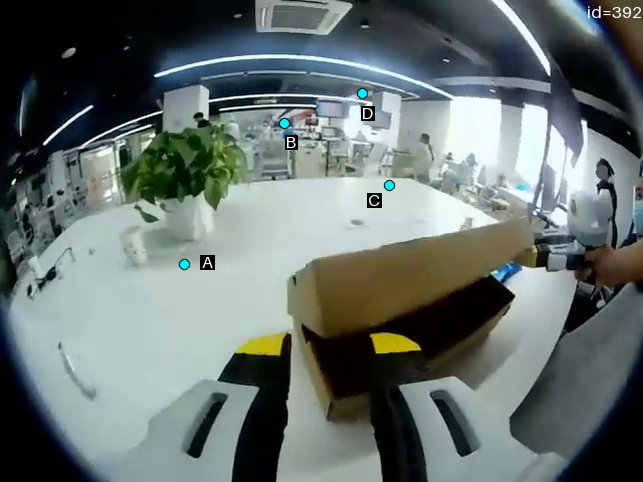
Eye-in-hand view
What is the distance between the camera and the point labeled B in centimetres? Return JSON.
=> {"result_cm": 549.7}
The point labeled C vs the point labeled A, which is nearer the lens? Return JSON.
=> {"result": "point labeled A"}
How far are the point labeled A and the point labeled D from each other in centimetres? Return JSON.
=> {"result_cm": 711.1}
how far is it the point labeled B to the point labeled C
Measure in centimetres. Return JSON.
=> {"result_cm": 566.3}
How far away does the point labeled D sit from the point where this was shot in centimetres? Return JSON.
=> {"result_cm": 555.9}
